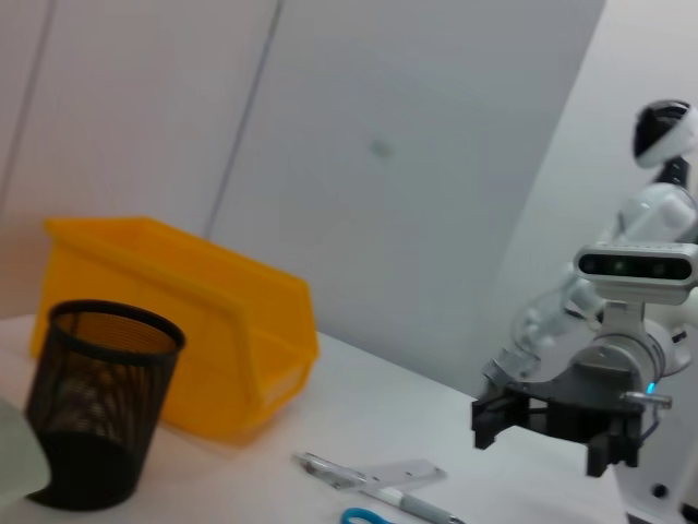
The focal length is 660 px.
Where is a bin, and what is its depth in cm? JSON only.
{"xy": [185, 316], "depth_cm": 50.3}
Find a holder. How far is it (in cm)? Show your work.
Pixel: (97, 420)
Edge pixels: (29, 391), (157, 423)
Span in pixels = √((157 - 29)² + (423 - 391)²) = 132 px
Real span ≈ 7.6 cm
Distance = focal length × real span / span in pixels = 660 × 7.6 / 132 = 38.0 cm
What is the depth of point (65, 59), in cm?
56.1
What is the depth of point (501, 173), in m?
0.860
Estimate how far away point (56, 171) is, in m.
0.601
